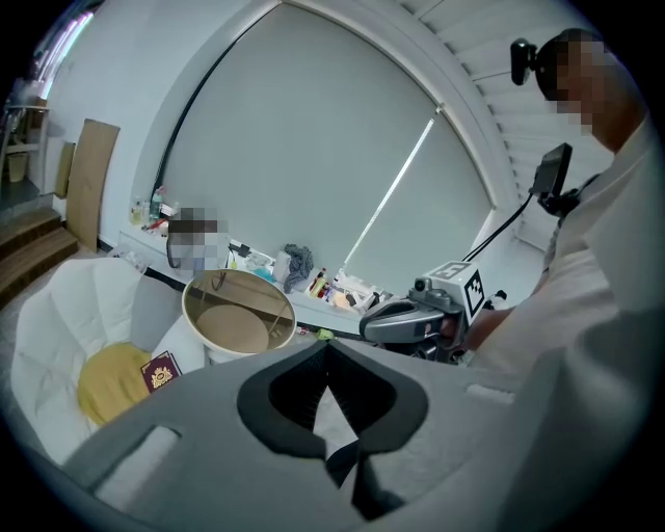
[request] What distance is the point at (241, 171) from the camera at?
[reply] approximately 38.6 in
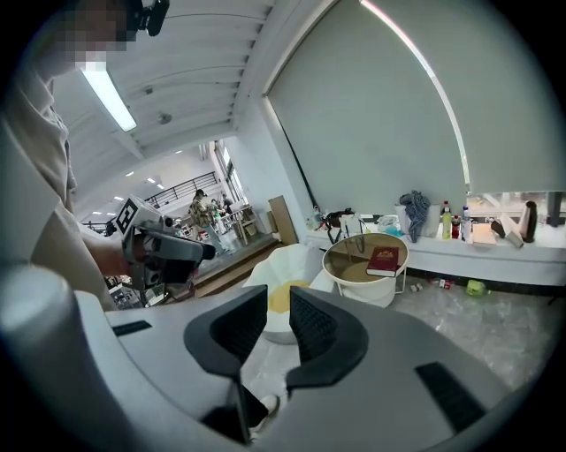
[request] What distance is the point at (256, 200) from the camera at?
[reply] approximately 130.0 in
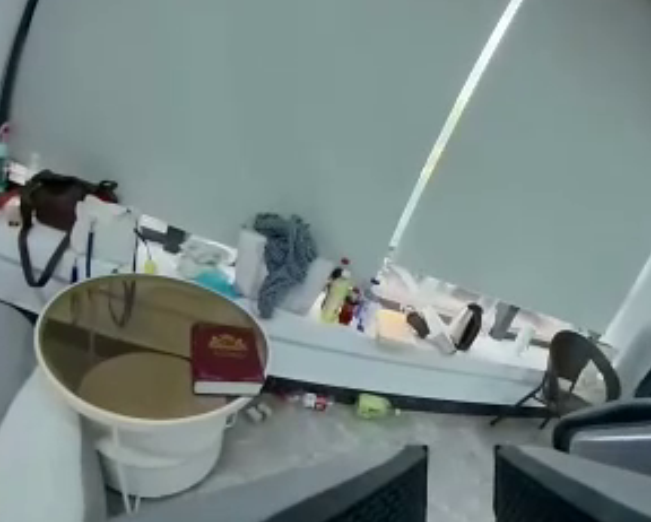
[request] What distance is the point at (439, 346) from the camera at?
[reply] approximately 60.0 in
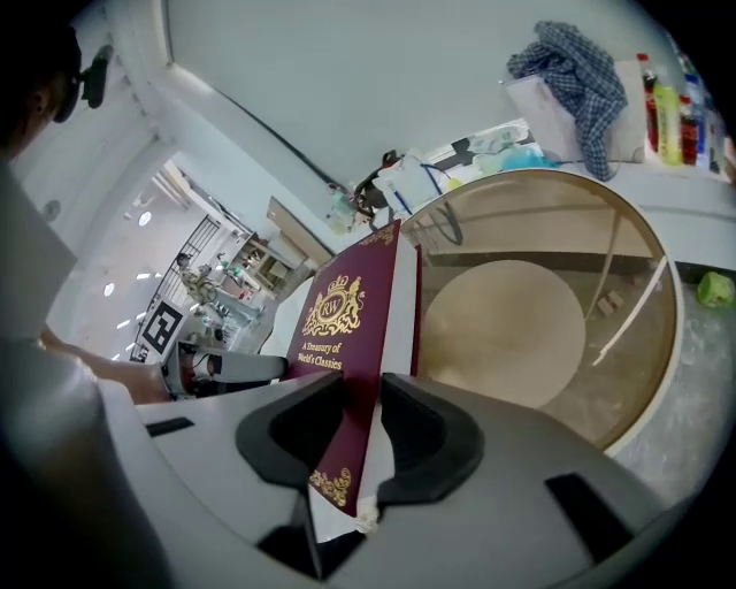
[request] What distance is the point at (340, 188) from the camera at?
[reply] approximately 45.6 in
